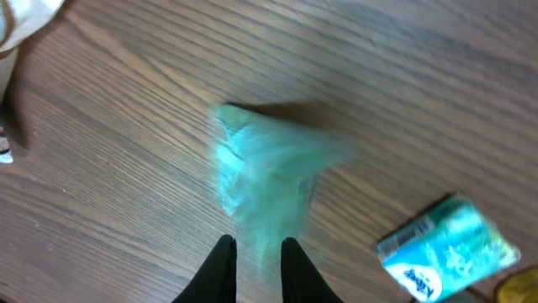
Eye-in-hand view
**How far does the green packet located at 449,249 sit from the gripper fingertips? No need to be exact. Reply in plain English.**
Distance from the fingertips to the green packet located at 449,249: 160 mm.

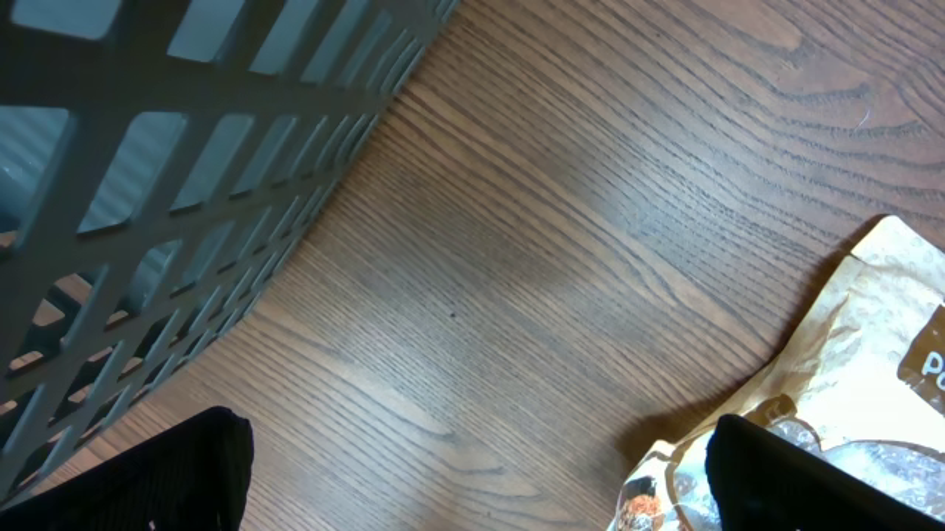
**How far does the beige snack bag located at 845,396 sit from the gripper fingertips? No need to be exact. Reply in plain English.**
Distance from the fingertips to the beige snack bag located at 845,396: 230 mm.

